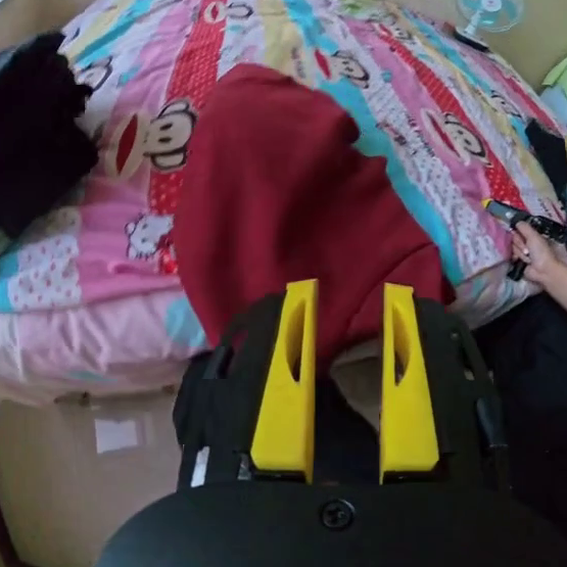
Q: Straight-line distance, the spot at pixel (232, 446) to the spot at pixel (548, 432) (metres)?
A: 0.540 metres
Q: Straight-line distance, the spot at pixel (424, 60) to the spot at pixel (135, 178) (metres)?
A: 0.999 metres
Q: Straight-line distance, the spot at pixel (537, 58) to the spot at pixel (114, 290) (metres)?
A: 2.740 metres
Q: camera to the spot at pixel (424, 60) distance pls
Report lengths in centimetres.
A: 75.4 centimetres
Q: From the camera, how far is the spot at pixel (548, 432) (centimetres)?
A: 30.0 centimetres
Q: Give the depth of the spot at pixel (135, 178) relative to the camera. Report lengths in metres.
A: 0.412 metres
